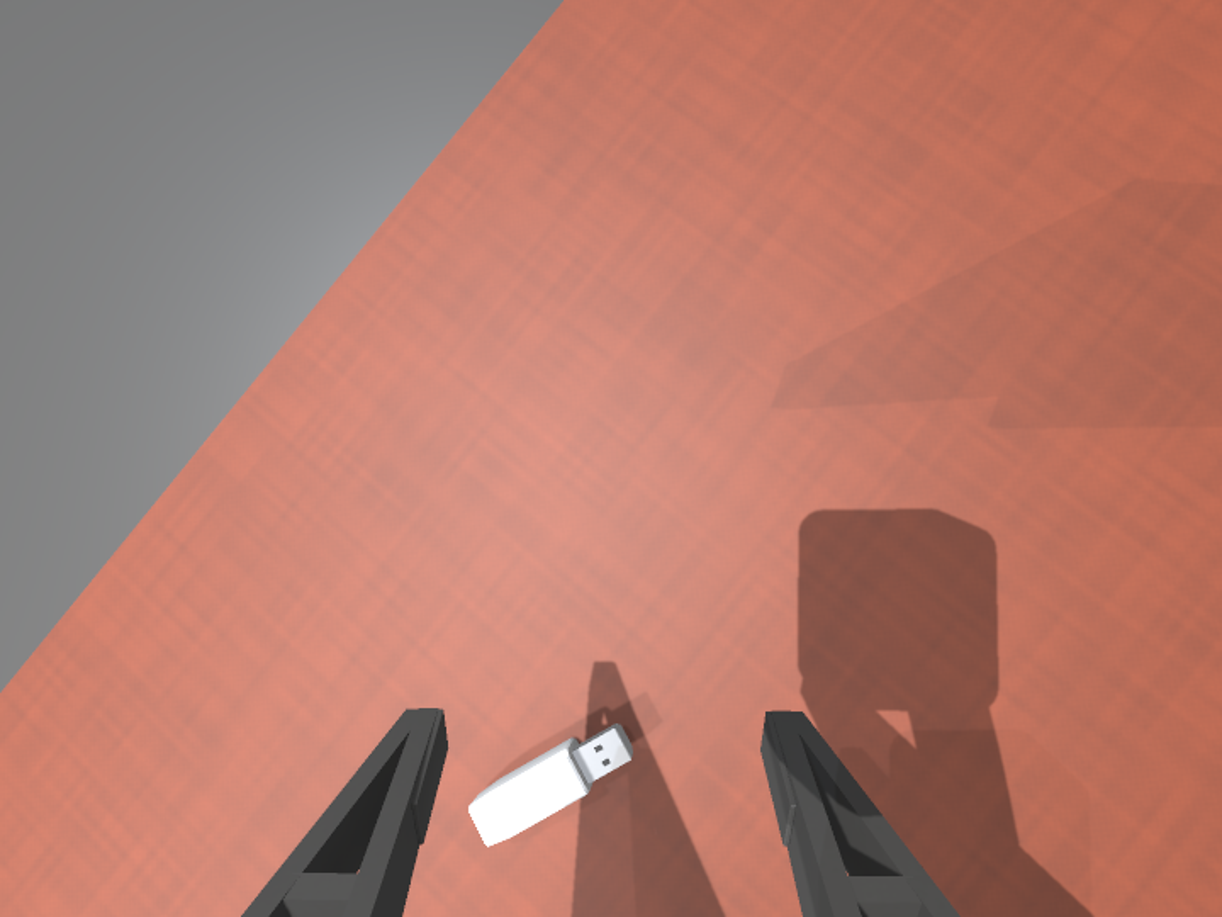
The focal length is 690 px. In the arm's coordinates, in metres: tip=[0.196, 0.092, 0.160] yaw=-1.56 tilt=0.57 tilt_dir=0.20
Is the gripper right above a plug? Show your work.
Plug: pixel (547, 783)
Where the gripper would land: (643, 644)
Gap right in the picture ≈ -0.020 m
Gap up in the picture ≈ -0.030 m
Picture right, in the arm's axes = (cos(yaw), sin(yaw)) = (cos(-1.56), sin(-1.56)) = (0.011, -1.000)
Picture up, in the arm's axes = (-sin(yaw), cos(yaw)) = (1.000, 0.011)
Move = gap right × picture right + gap up × picture up = -0.020 × (0.011, -1.000) + (-0.030) × (1.000, 0.011) = (-0.030, 0.020) m
Target = tip + move = (0.196, 0.092) + (-0.030, 0.020) = (0.166, 0.112) m
Distance to move = √((-0.030)² + 0.020²) = 0.036 m
Lined up (within 0.02 m)? 0.036 ≥ 0.02, so no
